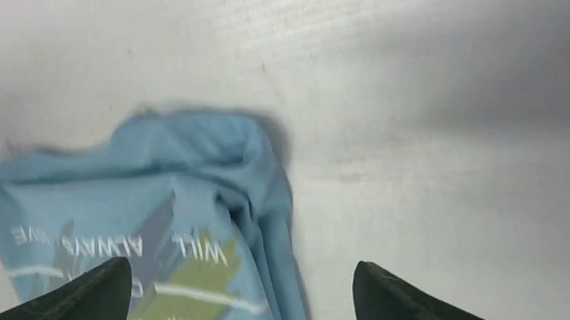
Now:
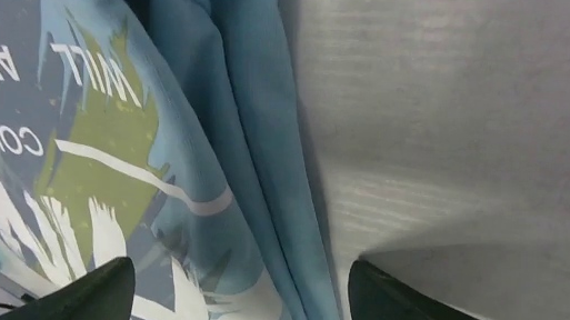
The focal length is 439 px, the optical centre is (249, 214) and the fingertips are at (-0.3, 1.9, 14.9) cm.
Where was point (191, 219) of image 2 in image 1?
[246, 318]
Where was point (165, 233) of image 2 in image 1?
out of view
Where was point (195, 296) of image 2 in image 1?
out of view
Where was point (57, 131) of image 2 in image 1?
[157, 282]
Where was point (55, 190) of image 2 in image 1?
[143, 318]
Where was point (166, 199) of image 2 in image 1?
[230, 310]
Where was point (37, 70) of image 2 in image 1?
[157, 250]
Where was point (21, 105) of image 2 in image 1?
[137, 269]
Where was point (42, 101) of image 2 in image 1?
[154, 266]
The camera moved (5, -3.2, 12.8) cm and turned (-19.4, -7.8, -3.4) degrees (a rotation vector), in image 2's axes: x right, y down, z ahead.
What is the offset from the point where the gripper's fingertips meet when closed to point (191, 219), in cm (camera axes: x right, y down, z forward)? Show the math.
Same point in image 1: (246, 318)
Lens distortion: small
Corrected for the turn = (246, 318) rotated by (19.4, 7.8, 3.4) degrees = (304, 169)
Disparity in x = 304 − 191 = 113 px
Pixels from centre = 304 − 249 = 55 px
Depth = (focal length × move right − pixels from centre × move ahead) ÷ disparity = (439 × 5 − 55 × 12.8) ÷ 113 = (2195 − 704) ÷ 113 = 1491 ÷ 113 = 13.2 cm
Right of the camera = (x − centre x) × depth ÷ focal length = (191 − 249) × 13.2 ÷ 439 = -1.7 cm
Down from the camera = (y − centre y) × depth ÷ focal length = (219 − 214) × 13.2 ÷ 439 = 0.2 cm
Offset = (right, down, depth) − fingertips = (-1.7, 0.2, 13.2) − (-0.3, 1.9, 14.9) = (-1.4, -1.7, -1.7) cm
Between the fingers? no
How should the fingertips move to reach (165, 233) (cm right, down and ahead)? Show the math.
Same point in image 1: out of view, so can't triangulate
Depth by eye ≈ 14.4 cm
Right of the camera = (x − centre x) × depth ÷ focal length = (165 − 249) × 14.4 ÷ 439 = -2.8 cm
Down from the camera = (y − centre y) × depth ÷ focal length = (233 − 214) × 14.4 ÷ 439 = 0.6 cm
Offset = (right, down, depth) − fingertips = (-2.8, 0.6, 14.4) − (-0.3, 1.9, 14.9) = (-2.5, -1.3, -0.5) cm
Between the fingers? maybe
